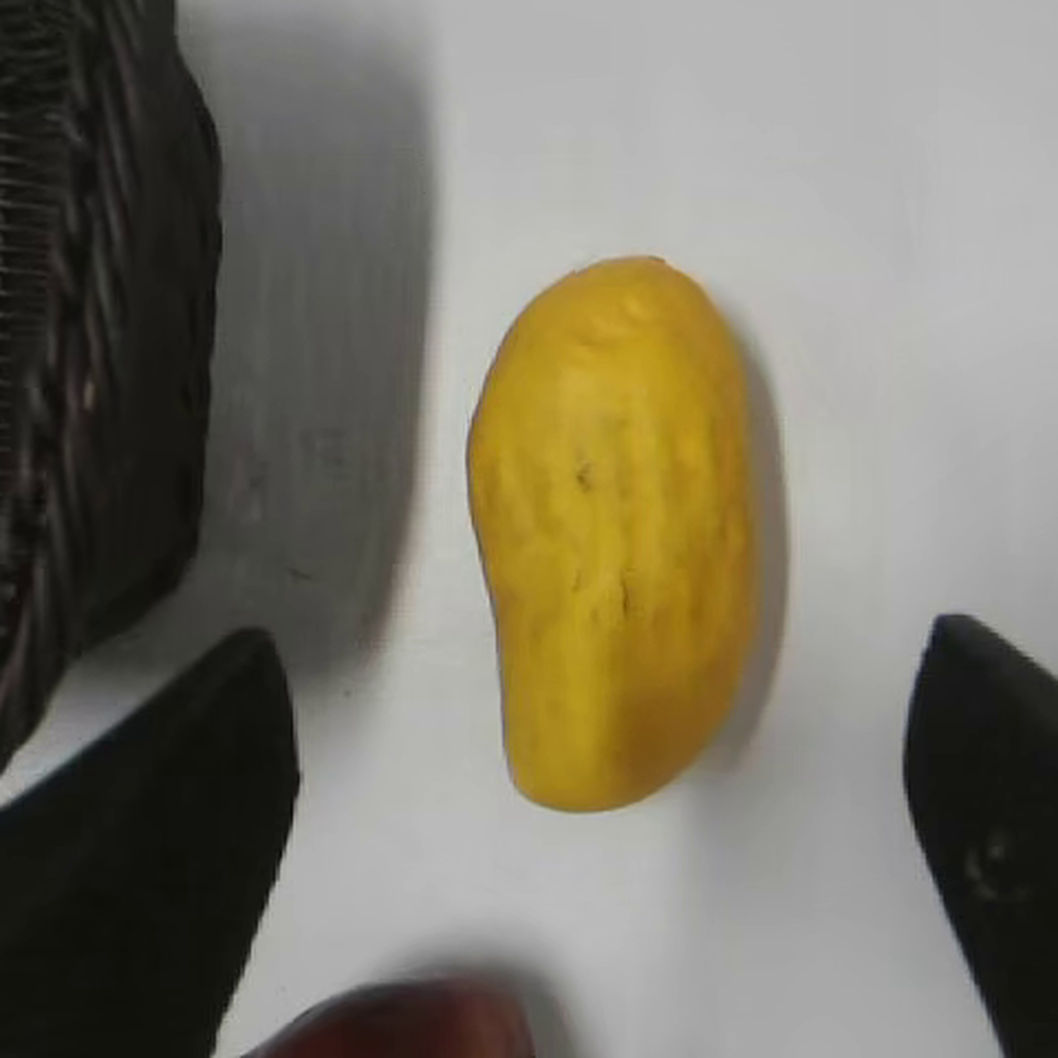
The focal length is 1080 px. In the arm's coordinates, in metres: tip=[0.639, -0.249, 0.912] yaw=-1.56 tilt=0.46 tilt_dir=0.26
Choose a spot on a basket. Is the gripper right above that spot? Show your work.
Basket: at (93, 490)
Going straight down, the gripper lands at: (647, 639)
Gap right in the picture ≈ -0.089 m
Gap up in the picture ≈ 0.027 m
Picture right, in the arm's axes = (cos(yaw), sin(yaw)) = (cos(-1.56), sin(-1.56)) = (0.011, -1.000)
Picture up, in the arm's axes = (-sin(yaw), cos(yaw)) = (1.000, 0.011)
Move = gap right * picture right + gap up * picture up = -0.089 * (0.011, -1.000) + 0.027 * (1.000, 0.011) = (0.026, 0.089) m
Goal = tip + move = (0.639, -0.249) + (0.026, 0.089) = (0.665, -0.160) m
Distance to move = sqrt(0.026^2 + 0.089^2) = 0.093 m
Lined up (within 0.02 m)? 0.093 >= 0.02, so no
